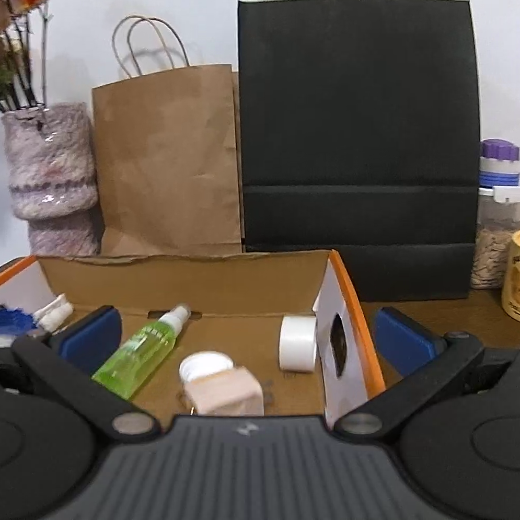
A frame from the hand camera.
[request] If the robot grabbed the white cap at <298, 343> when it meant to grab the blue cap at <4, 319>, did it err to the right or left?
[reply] right
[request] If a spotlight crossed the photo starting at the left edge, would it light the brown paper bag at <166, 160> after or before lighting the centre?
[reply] before
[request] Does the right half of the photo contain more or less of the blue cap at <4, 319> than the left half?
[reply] less
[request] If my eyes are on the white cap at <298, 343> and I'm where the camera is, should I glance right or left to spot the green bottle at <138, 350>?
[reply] left
